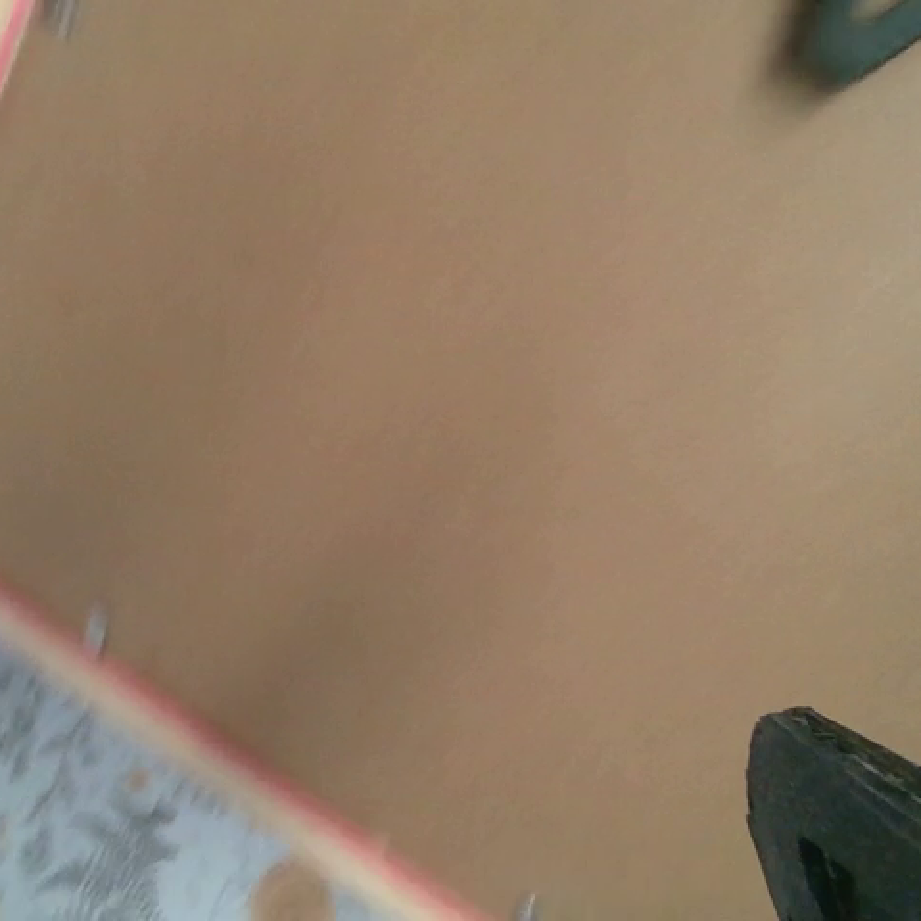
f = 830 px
lateral offset of the board at (530,369) from the gripper fingers in cm?
5.3 cm to the right to line up with the board at (530,369).

Project the fingertip-to-board at (530,369) vector onto the approach axis: how long is it in cm?
16.7 cm more.

